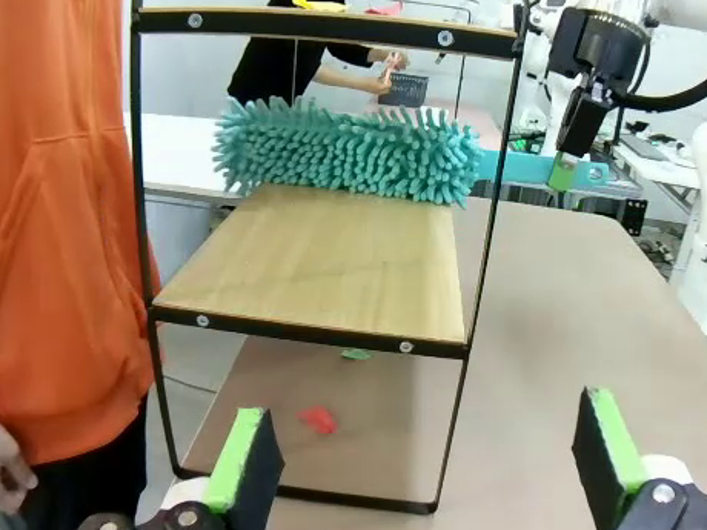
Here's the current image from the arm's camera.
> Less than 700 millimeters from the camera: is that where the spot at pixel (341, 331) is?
yes
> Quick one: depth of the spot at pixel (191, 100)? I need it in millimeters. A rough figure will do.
2502 millimeters
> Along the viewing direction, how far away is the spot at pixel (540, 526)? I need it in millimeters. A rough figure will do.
382 millimeters
